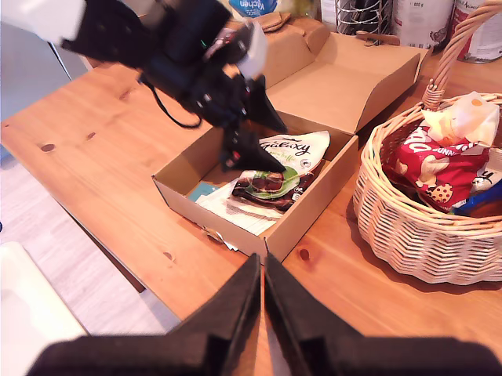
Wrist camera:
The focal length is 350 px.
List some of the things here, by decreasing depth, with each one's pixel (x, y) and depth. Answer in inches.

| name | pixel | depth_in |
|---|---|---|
| black wire basket | [374, 16] | 26.9 |
| cardboard box | [318, 79] | 23.8 |
| white paper | [220, 202] | 19.8 |
| red snack bag | [442, 177] | 13.8 |
| wicker basket | [422, 241] | 12.7 |

